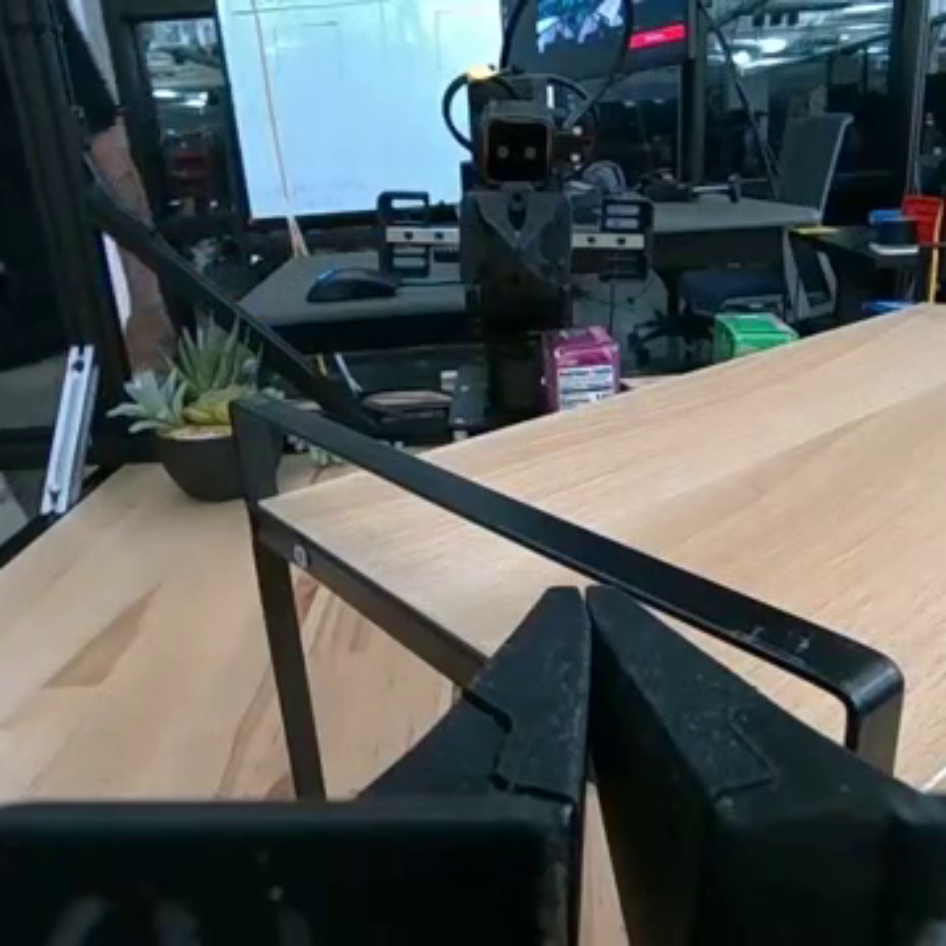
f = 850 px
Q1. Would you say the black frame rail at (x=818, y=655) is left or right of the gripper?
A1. Right

